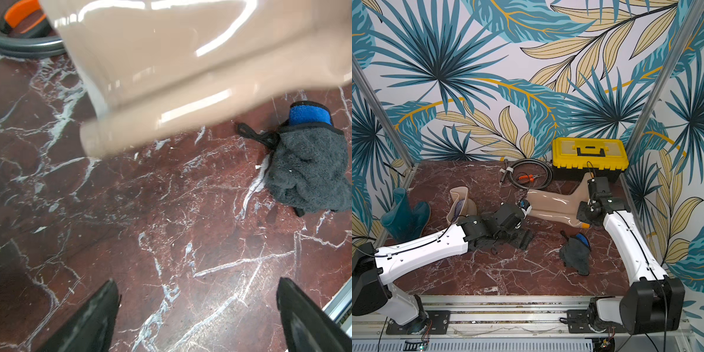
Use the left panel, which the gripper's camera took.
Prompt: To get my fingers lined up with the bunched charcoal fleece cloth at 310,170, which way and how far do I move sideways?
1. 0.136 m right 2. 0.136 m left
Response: 1. 0.136 m right

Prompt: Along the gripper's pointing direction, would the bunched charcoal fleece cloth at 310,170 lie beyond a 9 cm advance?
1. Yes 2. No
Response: 1. Yes

